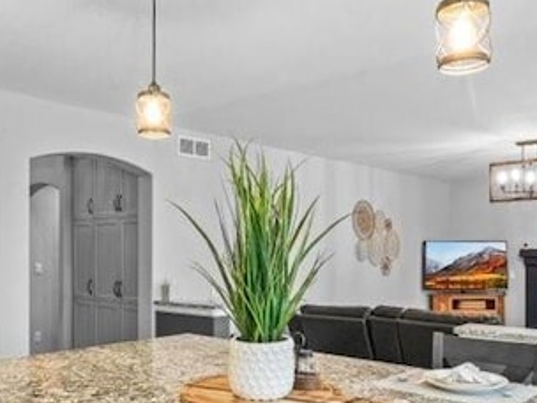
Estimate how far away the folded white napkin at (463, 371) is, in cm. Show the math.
Edge pixels: (438, 372), (494, 375)
Actual size ≈ 16.9 cm
Size in the image = √((494 − 438)² + (375 − 372)²) = 56 px
Focal length ≈ 600 px
Distance from the camera = focal length × actual size / size in the image = 600 × 16.9 / 56 = 181.1 cm
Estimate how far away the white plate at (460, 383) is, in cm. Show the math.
Edge pixels: (424, 382), (508, 382)
Actual size ≈ 24.5 cm
Size in the image = 508 − 424 = 84 px
Distance from the camera = focal length × actual size / size in the image = 600 × 24.5 / 84 = 175.0 cm
